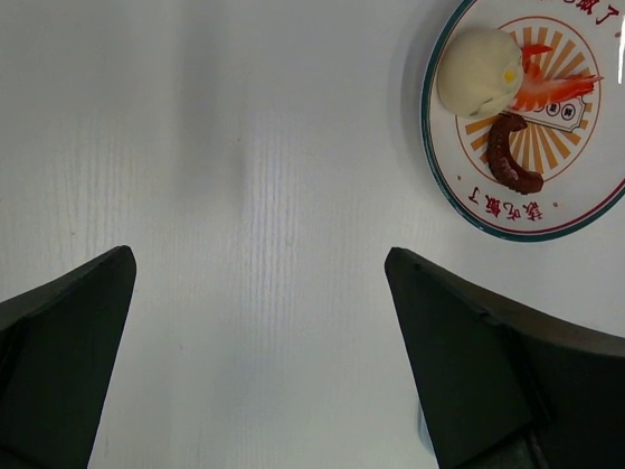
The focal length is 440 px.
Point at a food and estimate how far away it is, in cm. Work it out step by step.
Position in the image: (480, 76)
Opposite edges: (480, 29), (480, 116)
Size in pixels = 116 − 29 = 87 px
Physical size ≈ 5.5 cm
Depth = focal length × physical size / size in pixels = 440 × 5.5 / 87 = 27.8 cm
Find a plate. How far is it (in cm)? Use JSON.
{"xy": [559, 1], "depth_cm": 30.6}
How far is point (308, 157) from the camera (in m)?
0.300
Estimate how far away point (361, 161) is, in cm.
30.9
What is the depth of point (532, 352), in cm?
7.1
